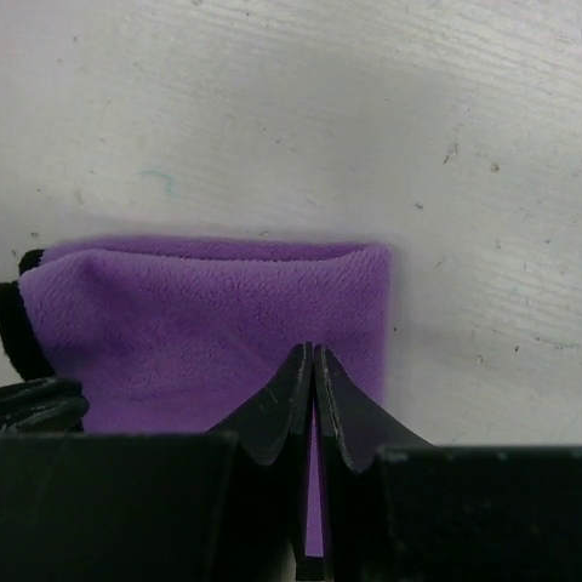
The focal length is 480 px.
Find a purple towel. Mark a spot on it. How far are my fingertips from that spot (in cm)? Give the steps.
Where the fingertips would meet: at (312, 356), depth ≈ 14.9 cm
Purple towel: at (170, 326), depth ≈ 18.2 cm
Ahead = object depth − fingertip depth = 18.2 − 14.9 = 3.3 cm
Right of the fingertips ≈ -5.5 cm
Down from the fingertips ≈ -0.7 cm
Straight-line distance = √(ahead² + right² + down²) = √(3.3² + (-5.5)² + (-0.7)²) = 6.5 cm
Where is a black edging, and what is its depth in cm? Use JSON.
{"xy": [4, 297], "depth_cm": 16.6}
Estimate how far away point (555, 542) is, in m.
0.030
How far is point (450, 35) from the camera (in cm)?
14.4
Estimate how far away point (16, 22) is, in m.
0.167
